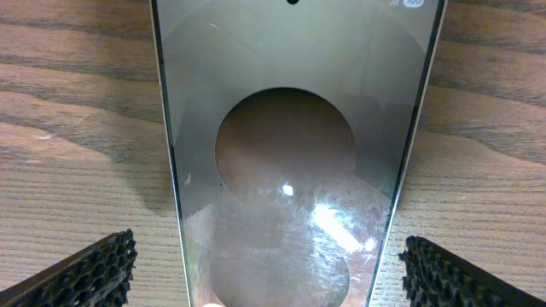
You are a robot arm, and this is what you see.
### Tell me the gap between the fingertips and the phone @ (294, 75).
59mm.

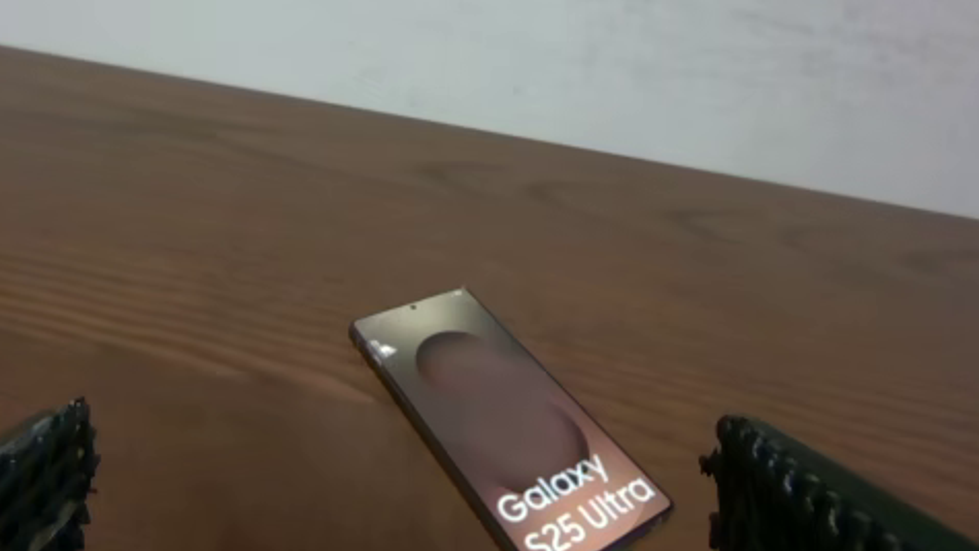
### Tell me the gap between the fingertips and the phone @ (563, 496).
215mm.

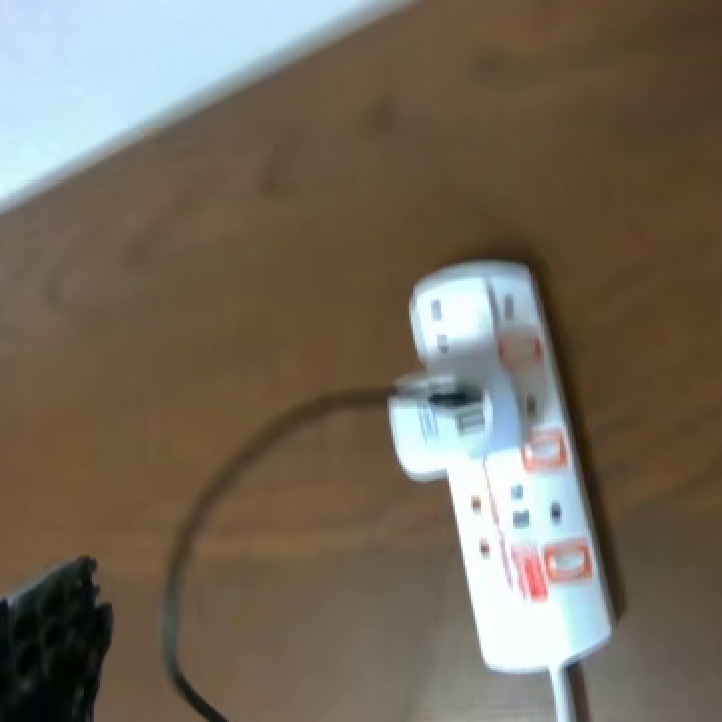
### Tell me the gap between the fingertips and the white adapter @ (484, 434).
217mm.

